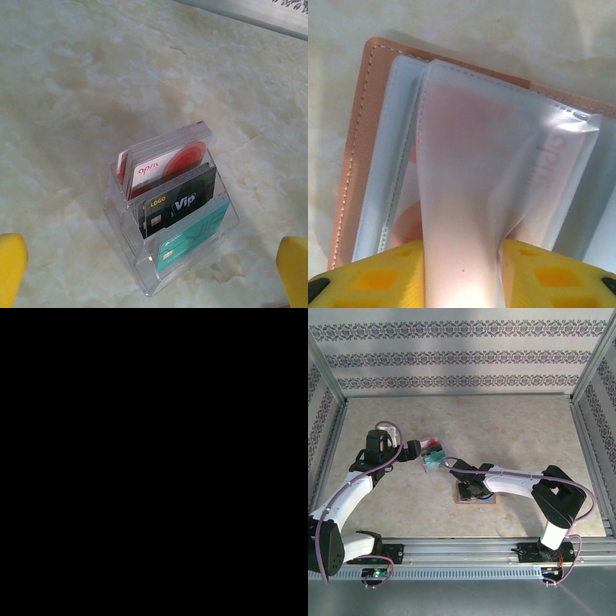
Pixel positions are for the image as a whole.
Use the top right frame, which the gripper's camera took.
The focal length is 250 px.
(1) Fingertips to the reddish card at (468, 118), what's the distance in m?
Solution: About 0.049 m.
